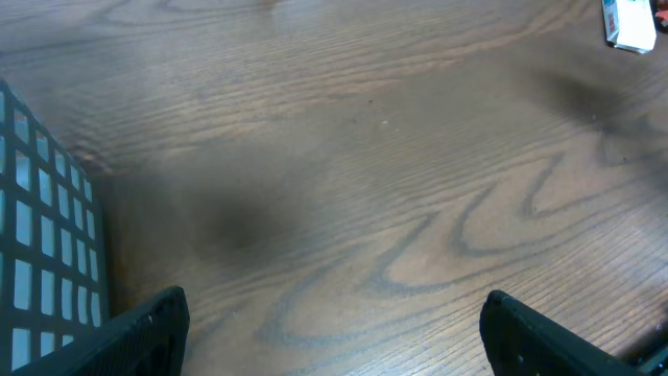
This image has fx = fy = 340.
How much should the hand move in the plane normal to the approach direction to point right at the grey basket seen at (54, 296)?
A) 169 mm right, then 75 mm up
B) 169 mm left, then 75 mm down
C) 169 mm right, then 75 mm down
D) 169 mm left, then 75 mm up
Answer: B
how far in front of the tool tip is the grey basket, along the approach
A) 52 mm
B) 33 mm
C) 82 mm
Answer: C
